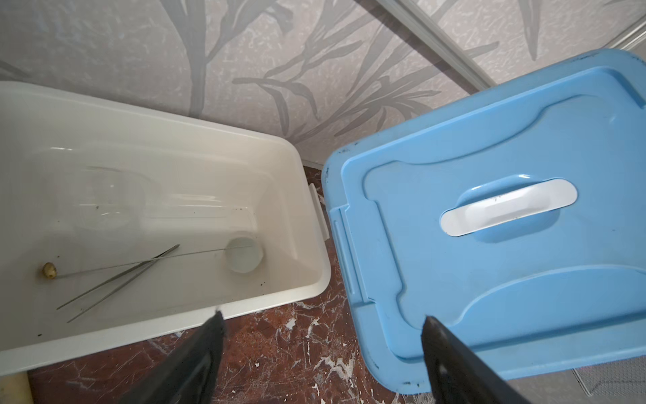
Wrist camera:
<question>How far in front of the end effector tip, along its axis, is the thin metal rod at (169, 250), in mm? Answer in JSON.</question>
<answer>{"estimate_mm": 230}</answer>
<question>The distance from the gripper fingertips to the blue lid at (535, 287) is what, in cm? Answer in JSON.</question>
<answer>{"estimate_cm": 17.2}</answer>
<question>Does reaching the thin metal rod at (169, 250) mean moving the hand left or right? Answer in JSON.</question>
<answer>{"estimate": "left"}</answer>
